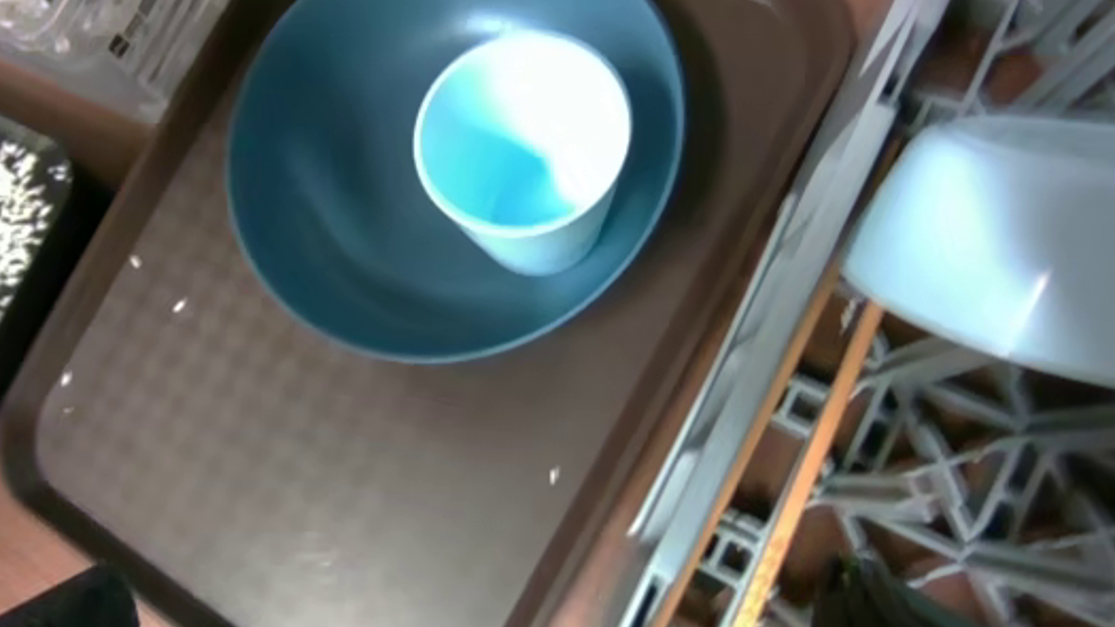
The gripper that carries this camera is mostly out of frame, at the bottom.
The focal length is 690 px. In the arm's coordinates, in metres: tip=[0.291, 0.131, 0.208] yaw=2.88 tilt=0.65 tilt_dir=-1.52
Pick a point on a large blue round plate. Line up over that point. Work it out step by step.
Large blue round plate: pixel (364, 260)
Where the gripper would land: (572, 538)
Offset right in the picture: about -0.098 m
Offset up in the picture: about 0.131 m
Picture right, in the arm's axes = (cos(yaw), sin(yaw)) = (cos(2.88), sin(2.88)) = (-0.966, 0.259)
Picture up, in the arm's axes = (-sin(yaw), cos(yaw)) = (-0.259, -0.966)
Move = offset right * picture right + offset up * picture up = -0.098 * (-0.966, 0.259) + 0.131 * (-0.259, -0.966) = (0.061, -0.152) m
Target = tip + move = (0.291, 0.131) + (0.061, -0.152) = (0.352, -0.021) m
Distance to move = sqrt(0.061^2 + (-0.152)^2) = 0.164 m
Lined up already (within 0.02 m)? 0.164 >= 0.02, so no
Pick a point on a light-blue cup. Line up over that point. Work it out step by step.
Light-blue cup: pixel (523, 113)
Where the gripper would land: (572, 538)
Offset right in the picture: about -0.012 m
Offset up in the picture: about 0.172 m
Picture right, in the arm's axes = (cos(yaw), sin(yaw)) = (cos(2.88), sin(2.88)) = (-0.966, 0.259)
Picture up, in the arm's axes = (-sin(yaw), cos(yaw)) = (-0.259, -0.966)
Move = offset right * picture right + offset up * picture up = -0.012 * (-0.966, 0.259) + 0.172 * (-0.259, -0.966) = (-0.033, -0.169) m
Target = tip + move = (0.291, 0.131) + (-0.033, -0.169) = (0.258, -0.038) m
Distance to move = sqrt((-0.033)^2 + (-0.169)^2) = 0.172 m
Lined up already (within 0.02 m)? 0.172 >= 0.02, so no
